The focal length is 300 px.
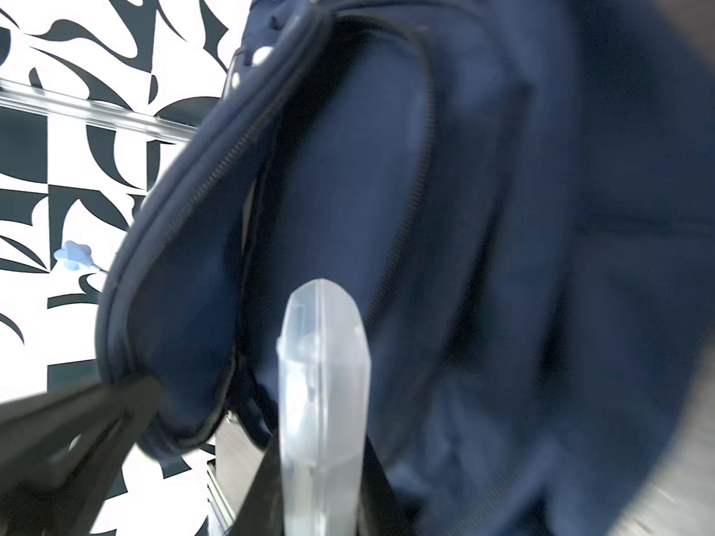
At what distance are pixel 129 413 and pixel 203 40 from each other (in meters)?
0.54

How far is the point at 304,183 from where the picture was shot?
15.8 centimetres

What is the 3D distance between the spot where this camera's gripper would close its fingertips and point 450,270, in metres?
0.07

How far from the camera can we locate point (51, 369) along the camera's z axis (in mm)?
516

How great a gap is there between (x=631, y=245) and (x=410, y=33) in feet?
0.32

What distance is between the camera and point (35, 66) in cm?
44.7

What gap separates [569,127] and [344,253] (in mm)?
90

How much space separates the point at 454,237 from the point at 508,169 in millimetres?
27

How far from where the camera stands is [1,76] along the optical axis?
0.45 meters

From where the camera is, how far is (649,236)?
3.85 inches

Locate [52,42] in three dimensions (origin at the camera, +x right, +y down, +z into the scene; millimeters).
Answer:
(-482, -335, 420)

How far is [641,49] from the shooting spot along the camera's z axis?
9.5 centimetres

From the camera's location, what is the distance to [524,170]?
0.338ft

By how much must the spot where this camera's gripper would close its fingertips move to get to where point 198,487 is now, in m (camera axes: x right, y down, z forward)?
(-0.369, 0.442, 0.580)

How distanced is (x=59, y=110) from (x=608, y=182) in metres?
0.79

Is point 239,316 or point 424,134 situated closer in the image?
point 424,134

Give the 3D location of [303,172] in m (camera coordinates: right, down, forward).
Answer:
(-0.030, -0.047, 0.157)

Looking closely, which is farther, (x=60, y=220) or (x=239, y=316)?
(x=60, y=220)

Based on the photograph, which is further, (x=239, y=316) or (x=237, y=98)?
(x=239, y=316)

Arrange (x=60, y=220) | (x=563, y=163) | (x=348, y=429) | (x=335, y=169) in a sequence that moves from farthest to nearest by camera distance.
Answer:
(x=60, y=220), (x=335, y=169), (x=563, y=163), (x=348, y=429)

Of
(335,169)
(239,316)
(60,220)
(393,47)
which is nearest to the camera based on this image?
(393,47)

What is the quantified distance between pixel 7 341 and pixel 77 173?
323 mm

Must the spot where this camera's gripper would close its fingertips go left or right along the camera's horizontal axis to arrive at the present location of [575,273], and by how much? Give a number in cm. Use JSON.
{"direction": "right", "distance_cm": 8.2}

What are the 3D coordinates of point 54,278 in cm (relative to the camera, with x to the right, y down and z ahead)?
(-59.1, 1.9, 51.8)

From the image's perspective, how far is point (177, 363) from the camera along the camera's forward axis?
0.15m

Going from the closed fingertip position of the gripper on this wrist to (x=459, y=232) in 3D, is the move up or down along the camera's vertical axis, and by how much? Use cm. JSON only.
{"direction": "up", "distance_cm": 6.3}

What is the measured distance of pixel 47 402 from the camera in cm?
10.2
